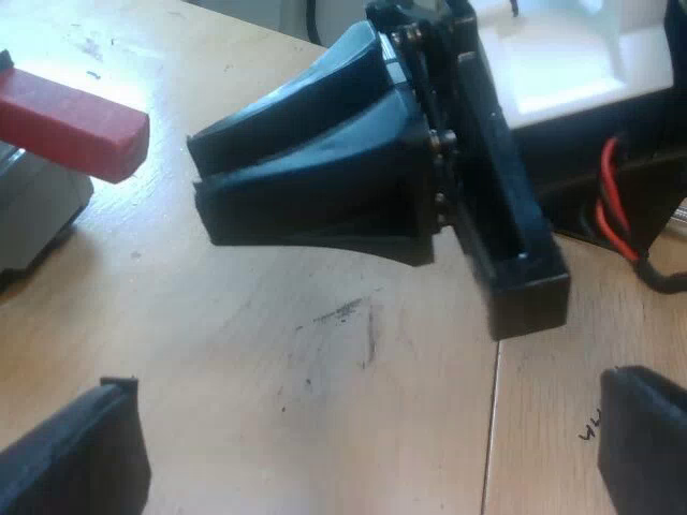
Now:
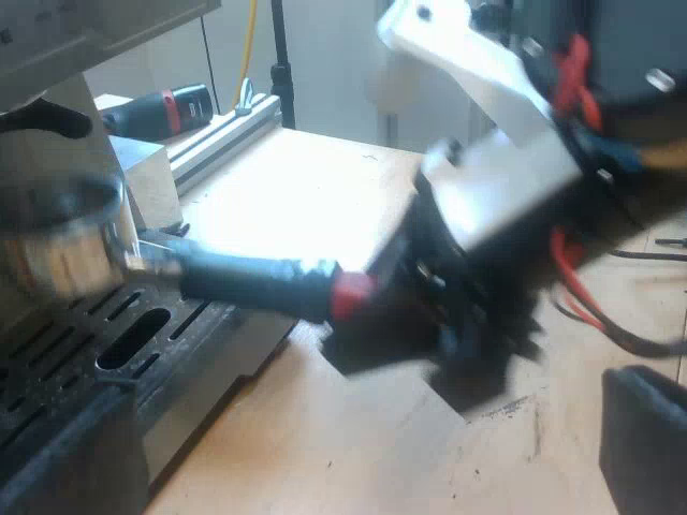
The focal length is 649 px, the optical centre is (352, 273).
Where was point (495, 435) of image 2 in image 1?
[327, 341]
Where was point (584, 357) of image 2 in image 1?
hidden
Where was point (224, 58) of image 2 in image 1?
out of view
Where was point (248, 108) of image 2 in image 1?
out of view
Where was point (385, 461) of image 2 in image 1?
[202, 374]
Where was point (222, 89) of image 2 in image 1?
out of view
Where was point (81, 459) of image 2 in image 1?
on the gripper
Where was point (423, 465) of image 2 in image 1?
[247, 376]
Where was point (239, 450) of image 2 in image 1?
[6, 365]
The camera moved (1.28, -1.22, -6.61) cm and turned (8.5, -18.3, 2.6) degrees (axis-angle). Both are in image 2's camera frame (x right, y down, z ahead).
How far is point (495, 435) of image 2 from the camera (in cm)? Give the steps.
Match in image 1: (327, 341)
Lens distortion: small
With the camera's turn undone = (327, 341) rotated by (-8.5, 18.3, -2.6) degrees = (548, 443)
Disparity in x = 548 - 495 = 53 px
Pixels from centre = 548 - 352 = 196 px
Depth = (focal length * move right - pixels from centre * move ahead) / disparity = (649 * 1.28 - 196 * (-6.61)) / 53 = (830.72 - (-1295.56)) / 53 = 2126.28 / 53 = 40.1 cm
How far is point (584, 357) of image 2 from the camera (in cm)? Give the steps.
Match in image 1: hidden, so can't triangulate
Estimated depth ≈ 44.7 cm
